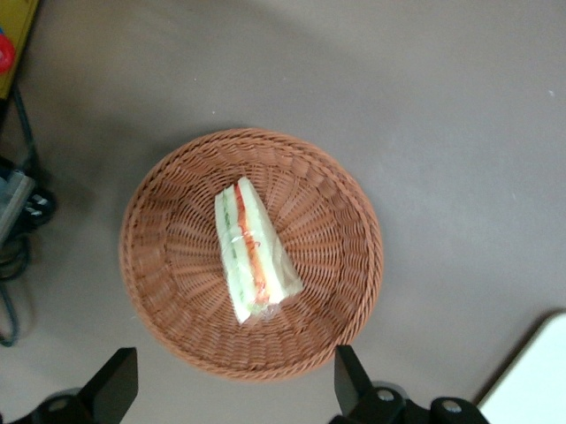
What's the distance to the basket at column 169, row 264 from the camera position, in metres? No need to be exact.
That's 0.43 m.
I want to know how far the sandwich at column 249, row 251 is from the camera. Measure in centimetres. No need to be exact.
I'd estimate 33 cm.
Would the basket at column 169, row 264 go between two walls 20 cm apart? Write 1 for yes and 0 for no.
0
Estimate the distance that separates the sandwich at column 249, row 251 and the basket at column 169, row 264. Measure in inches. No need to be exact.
I get 6 in.
